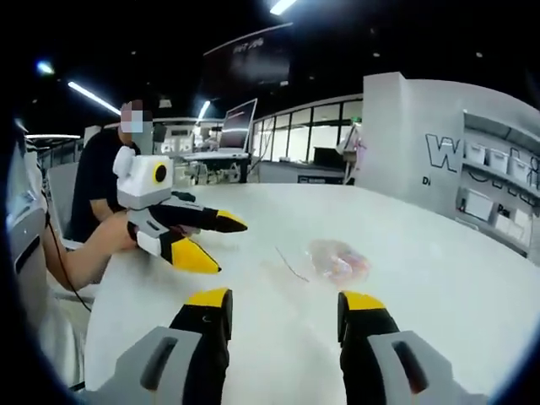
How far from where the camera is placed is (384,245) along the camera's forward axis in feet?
1.038

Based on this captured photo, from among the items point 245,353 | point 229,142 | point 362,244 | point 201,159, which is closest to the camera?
point 245,353

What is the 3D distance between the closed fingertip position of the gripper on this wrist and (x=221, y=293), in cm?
5.7

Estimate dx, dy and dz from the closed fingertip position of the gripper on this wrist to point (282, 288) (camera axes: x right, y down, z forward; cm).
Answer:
(-1.0, 3.3, 6.4)

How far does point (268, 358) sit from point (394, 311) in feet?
0.482

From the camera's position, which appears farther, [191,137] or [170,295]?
[191,137]

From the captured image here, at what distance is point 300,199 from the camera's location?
0.620m

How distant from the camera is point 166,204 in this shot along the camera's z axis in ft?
0.662

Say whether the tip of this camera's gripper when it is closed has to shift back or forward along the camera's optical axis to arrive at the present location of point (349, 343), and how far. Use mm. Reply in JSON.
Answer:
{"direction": "back", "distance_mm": 66}

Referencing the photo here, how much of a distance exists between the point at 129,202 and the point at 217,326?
197 mm

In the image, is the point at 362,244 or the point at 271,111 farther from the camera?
the point at 271,111

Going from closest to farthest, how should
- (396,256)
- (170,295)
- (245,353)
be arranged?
1. (245,353)
2. (170,295)
3. (396,256)

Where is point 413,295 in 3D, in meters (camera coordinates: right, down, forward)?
(0.178, 0.114, 0.172)

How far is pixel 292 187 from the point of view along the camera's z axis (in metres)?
0.843

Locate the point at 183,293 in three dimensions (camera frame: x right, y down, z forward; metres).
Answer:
(-0.105, 0.088, 0.158)

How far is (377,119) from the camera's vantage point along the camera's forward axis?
232.5 cm

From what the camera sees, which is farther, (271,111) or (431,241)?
(271,111)

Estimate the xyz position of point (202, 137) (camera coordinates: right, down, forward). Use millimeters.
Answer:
(-2315, -2190, 4566)

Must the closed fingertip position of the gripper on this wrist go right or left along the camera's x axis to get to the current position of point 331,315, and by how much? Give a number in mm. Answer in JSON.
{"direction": "right", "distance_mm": 40}

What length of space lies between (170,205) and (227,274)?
117 millimetres

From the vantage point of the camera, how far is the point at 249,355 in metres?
0.105

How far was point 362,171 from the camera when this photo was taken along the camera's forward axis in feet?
8.963

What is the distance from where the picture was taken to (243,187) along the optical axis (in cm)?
71.9

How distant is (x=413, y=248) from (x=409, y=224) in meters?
0.221

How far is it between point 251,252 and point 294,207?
27.4 cm

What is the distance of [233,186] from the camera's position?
0.740 m

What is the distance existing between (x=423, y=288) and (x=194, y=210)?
341 millimetres
